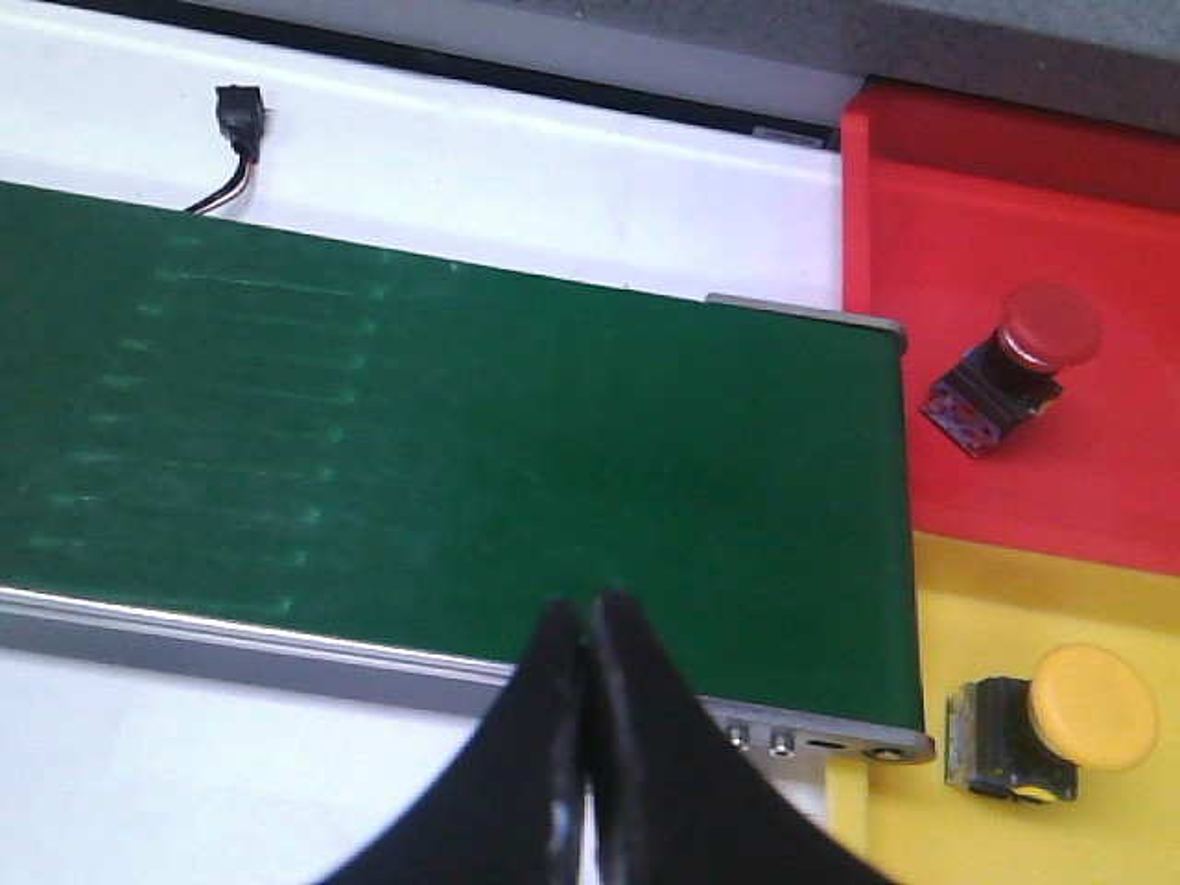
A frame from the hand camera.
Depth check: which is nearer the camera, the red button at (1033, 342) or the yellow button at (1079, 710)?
The yellow button
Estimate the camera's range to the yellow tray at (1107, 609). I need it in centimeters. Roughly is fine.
37 cm
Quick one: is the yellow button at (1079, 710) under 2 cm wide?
No
